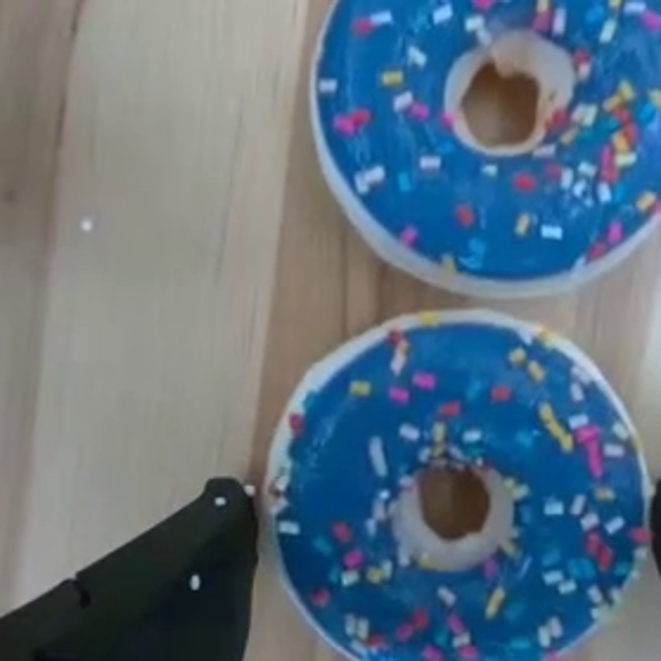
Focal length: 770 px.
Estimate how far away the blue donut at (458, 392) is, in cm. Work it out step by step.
Real size ≈ 4.5 cm
Opposite edges: (278, 546), (638, 450)
Size in the image = √((638 − 278)² + (546 − 450)²) = 373 px
Depth = focal length × real size / size in the image = 770 × 4.5 / 373 = 9.3 cm
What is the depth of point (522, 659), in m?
0.09
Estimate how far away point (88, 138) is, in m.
0.11
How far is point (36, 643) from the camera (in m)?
0.06
